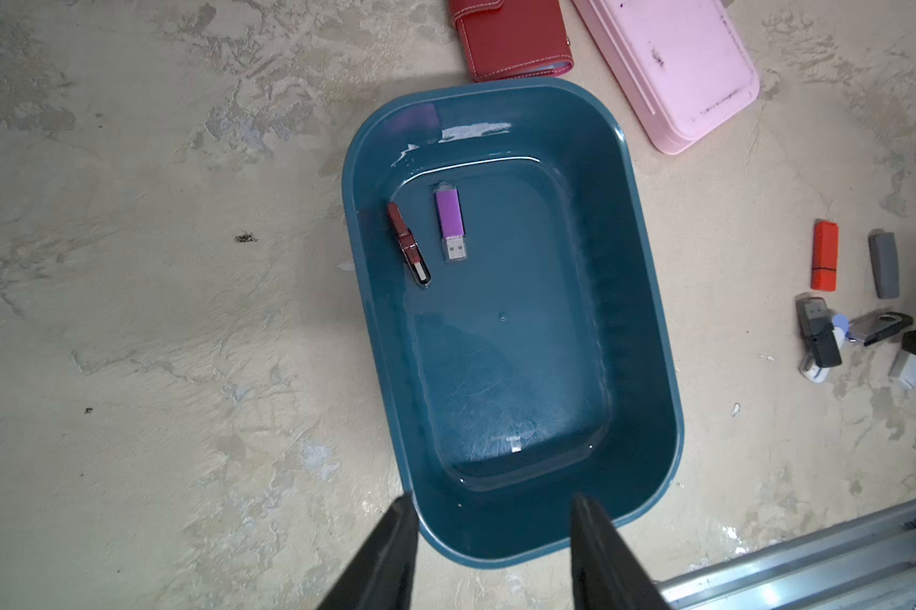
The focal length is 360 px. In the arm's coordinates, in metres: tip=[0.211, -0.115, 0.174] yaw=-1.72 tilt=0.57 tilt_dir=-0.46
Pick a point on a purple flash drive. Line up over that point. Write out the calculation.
Purple flash drive: pixel (451, 221)
Spot straight below the gripper: (458, 406)
Gap right in the picture: about -0.006 m
Gap up in the picture: about 0.120 m
Picture right, in the arm's axes = (cos(yaw), sin(yaw)) = (cos(-1.72), sin(-1.72)) = (-0.149, -0.989)
Picture up, in the arm's axes = (-sin(yaw), cos(yaw)) = (0.989, -0.149)
Move = gap right * picture right + gap up * picture up = -0.006 * (-0.149, -0.989) + 0.120 * (0.989, -0.149) = (0.120, -0.012) m
New position = tip + move = (0.211, -0.115) + (0.120, -0.012) = (0.331, -0.127) m
Distance to move = sqrt(0.120^2 + (-0.012)^2) = 0.121 m
Lined up before moving (within 0.02 m)? 0.121 >= 0.02, so no
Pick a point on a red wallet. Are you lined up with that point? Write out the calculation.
Red wallet: pixel (515, 41)
Spot straight below the gripper: (458, 406)
Gap right in the picture: about 0.037 m
Gap up in the picture: about 0.238 m
Picture right, in the arm's axes = (cos(yaw), sin(yaw)) = (cos(-1.72), sin(-1.72)) = (-0.149, -0.989)
Picture up, in the arm's axes = (-sin(yaw), cos(yaw)) = (0.989, -0.149)
Move = gap right * picture right + gap up * picture up = 0.037 * (-0.149, -0.989) + 0.238 * (0.989, -0.149) = (0.230, -0.072) m
New position = tip + move = (0.211, -0.115) + (0.230, -0.072) = (0.441, -0.187) m
Distance to move = sqrt(0.230^2 + (-0.072)^2) = 0.241 m
Lined up (within 0.02 m)? 0.241 >= 0.02, so no
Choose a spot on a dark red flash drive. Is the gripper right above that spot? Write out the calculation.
Dark red flash drive: pixel (412, 255)
Spot straight below the gripper: (458, 406)
Gap right in the picture: about -0.032 m
Gap up in the picture: about 0.095 m
Picture right, in the arm's axes = (cos(yaw), sin(yaw)) = (cos(-1.72), sin(-1.72)) = (-0.149, -0.989)
Picture up, in the arm's axes = (-sin(yaw), cos(yaw)) = (0.989, -0.149)
Move = gap right * picture right + gap up * picture up = -0.032 * (-0.149, -0.989) + 0.095 * (0.989, -0.149) = (0.099, 0.017) m
New position = tip + move = (0.211, -0.115) + (0.099, 0.017) = (0.310, -0.098) m
Distance to move = sqrt(0.099^2 + 0.017^2) = 0.100 m
Lined up (within 0.02 m)? 0.100 >= 0.02, so no
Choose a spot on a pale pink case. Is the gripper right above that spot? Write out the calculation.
Pale pink case: pixel (679, 61)
Spot straight below the gripper: (458, 406)
Gap right in the picture: about 0.155 m
Gap up in the picture: about 0.230 m
Picture right, in the arm's axes = (cos(yaw), sin(yaw)) = (cos(-1.72), sin(-1.72)) = (-0.149, -0.989)
Picture up, in the arm's axes = (-sin(yaw), cos(yaw)) = (0.989, -0.149)
Move = gap right * picture right + gap up * picture up = 0.155 * (-0.149, -0.989) + 0.230 * (0.989, -0.149) = (0.204, -0.188) m
New position = tip + move = (0.211, -0.115) + (0.204, -0.188) = (0.415, -0.303) m
Distance to move = sqrt(0.204^2 + (-0.188)^2) = 0.277 m
Lined up (within 0.02 m)? 0.277 >= 0.02, so no
